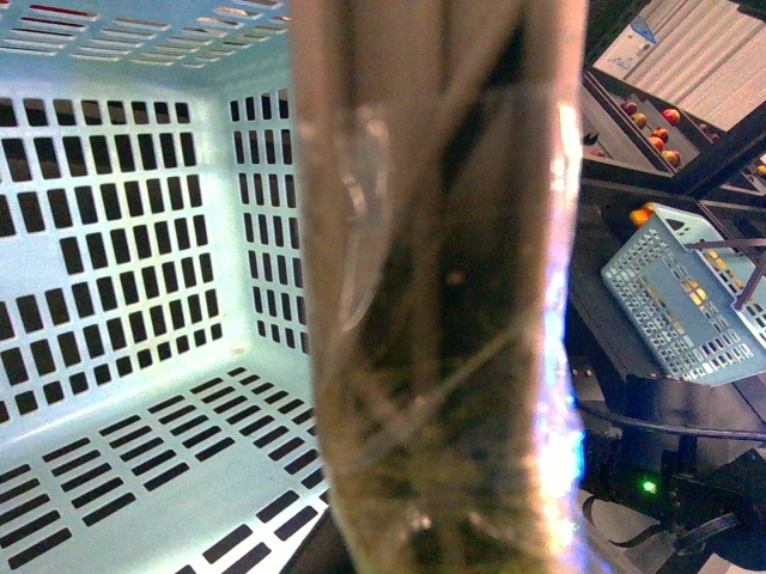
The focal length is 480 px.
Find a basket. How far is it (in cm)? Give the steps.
Location: (676, 292)
Endpoints: (645, 224), (748, 375)
Apparent span = √((748 − 645)² + (375 − 224)²) = 183 px
Physical span ≈ 36.2 cm
Depth = focal length × physical span / apparent span = 480 × 36.2 / 183 = 95.0 cm
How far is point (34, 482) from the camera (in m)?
0.27
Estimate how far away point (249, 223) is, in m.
0.33
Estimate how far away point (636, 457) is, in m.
0.38
